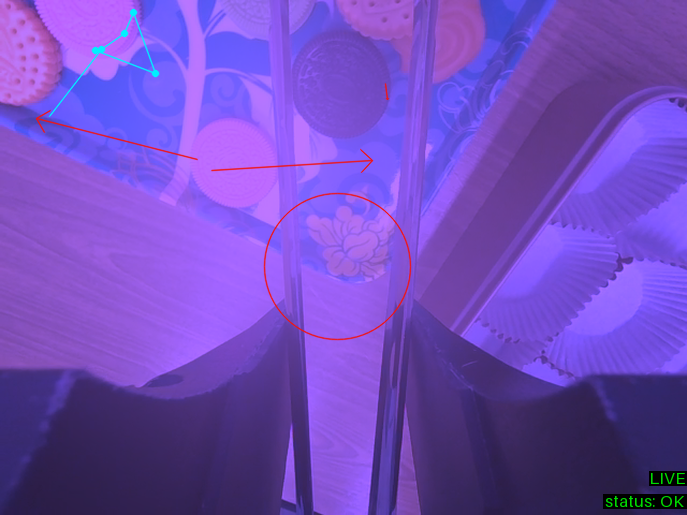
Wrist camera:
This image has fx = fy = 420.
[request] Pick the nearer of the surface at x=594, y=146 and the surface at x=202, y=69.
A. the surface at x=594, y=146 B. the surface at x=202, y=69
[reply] A.
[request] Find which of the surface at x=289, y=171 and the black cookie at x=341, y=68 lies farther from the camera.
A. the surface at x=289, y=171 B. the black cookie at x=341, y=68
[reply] B.
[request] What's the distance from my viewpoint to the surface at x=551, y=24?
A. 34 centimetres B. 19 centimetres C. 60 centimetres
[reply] B.
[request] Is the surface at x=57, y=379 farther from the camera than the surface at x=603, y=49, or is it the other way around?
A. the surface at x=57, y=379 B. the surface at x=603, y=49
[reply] B.
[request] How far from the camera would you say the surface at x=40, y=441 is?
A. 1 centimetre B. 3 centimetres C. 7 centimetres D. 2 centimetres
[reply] B.
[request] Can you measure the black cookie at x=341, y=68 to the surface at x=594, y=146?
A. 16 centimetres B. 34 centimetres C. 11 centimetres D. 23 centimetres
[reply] C.
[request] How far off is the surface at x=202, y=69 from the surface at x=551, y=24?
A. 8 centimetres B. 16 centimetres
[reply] B.
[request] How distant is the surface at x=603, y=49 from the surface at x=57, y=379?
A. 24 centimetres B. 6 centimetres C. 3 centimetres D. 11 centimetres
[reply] A.
